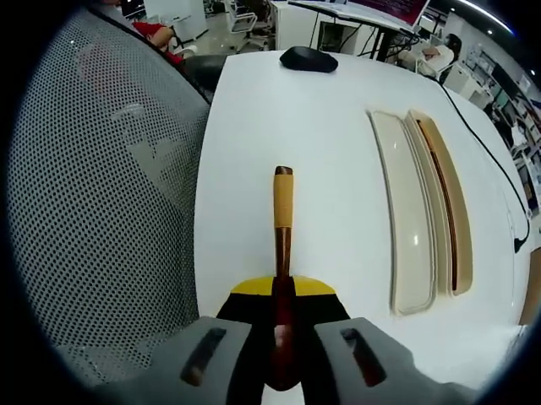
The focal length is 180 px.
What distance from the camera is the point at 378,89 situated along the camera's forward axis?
23.0 cm

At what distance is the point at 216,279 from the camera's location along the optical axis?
0.121 metres

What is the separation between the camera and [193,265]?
0.154 meters

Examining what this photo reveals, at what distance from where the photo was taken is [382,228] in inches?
5.39

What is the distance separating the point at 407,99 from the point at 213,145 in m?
0.332

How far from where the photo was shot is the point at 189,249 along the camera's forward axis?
0.516ft

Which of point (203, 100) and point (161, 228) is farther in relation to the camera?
point (203, 100)

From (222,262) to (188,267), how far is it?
53 mm

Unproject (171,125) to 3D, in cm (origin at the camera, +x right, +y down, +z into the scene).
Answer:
(-11.4, -7.6, 15.1)

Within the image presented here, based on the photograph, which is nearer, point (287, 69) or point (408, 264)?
point (408, 264)

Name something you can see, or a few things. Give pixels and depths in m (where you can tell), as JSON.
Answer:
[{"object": "wooden-handled utensil", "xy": [283, 212], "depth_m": 0.135}, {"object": "table", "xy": [278, 110], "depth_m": 0.197}, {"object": "cutlery case", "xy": [427, 207], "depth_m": 0.143}, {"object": "mesh chair", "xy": [94, 185]}]

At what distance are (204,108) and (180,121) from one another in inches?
2.11

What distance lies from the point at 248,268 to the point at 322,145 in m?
0.134

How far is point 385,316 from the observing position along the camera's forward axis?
104mm

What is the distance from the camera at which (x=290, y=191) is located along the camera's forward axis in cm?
14.1

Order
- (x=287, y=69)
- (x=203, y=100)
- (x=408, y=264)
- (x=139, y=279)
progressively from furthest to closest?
(x=287, y=69) → (x=203, y=100) → (x=408, y=264) → (x=139, y=279)

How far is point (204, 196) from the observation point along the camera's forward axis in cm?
15.0

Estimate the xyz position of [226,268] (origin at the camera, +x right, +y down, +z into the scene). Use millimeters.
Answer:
(-41, 55, 126)
